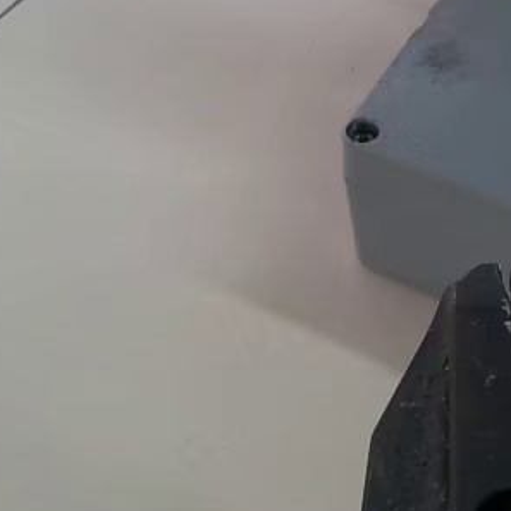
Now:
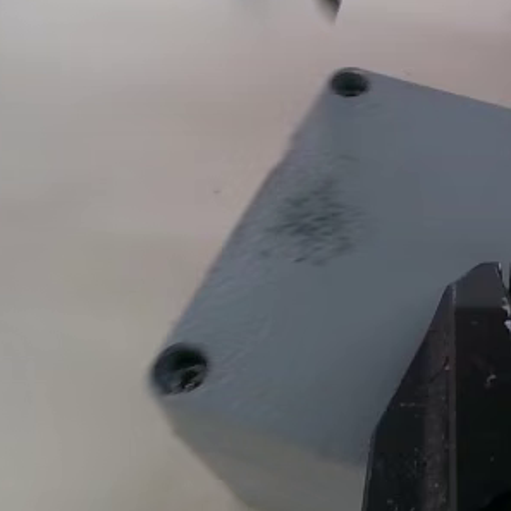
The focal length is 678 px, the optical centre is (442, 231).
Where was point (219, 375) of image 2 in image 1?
[385, 136]
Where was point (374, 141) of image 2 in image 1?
[483, 20]
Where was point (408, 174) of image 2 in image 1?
[504, 41]
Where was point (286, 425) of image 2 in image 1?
[422, 164]
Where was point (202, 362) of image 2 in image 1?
[373, 131]
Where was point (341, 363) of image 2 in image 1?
[456, 138]
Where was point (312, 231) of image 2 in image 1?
[441, 67]
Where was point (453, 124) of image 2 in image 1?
out of view
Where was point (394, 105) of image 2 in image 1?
[498, 0]
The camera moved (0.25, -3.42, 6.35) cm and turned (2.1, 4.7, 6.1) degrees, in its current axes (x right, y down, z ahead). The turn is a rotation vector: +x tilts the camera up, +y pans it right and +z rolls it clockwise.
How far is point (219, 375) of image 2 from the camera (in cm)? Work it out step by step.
In image 1: (385, 136)
Lens distortion: small
With the camera's turn undone = (385, 136) rotated by (-2.1, -4.7, -6.1) degrees = (320, 170)
Disparity in y = 170 - 375 = -205 px
Pixels from centre = 170 - 231 = -61 px
Depth = (focal length * move down - pixels from centre * move ahead) / disparity = (678 * (-3.42) - (-61) * 6.35) / (-205) = (-2318.76 - (-387.35)) / (-205) = -1931.41 / (-205) = 9.4 cm
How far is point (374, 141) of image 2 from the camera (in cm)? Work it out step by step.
In image 1: (483, 20)
Lens distortion: small
With the camera's turn undone = (483, 20) rotated by (-2.1, -4.7, -6.1) degrees = (406, 47)
Disparity in y = 47 - 141 = -94 px
Pixels from centre = 47 - 231 = -184 px
Depth = (focal length * move down - pixels from centre * move ahead) / disparity = (678 * (-3.42) - (-184) * 6.35) / (-94) = (-2318.76 - (-1168.4)) / (-94) = -1150.36 / (-94) = 12.2 cm
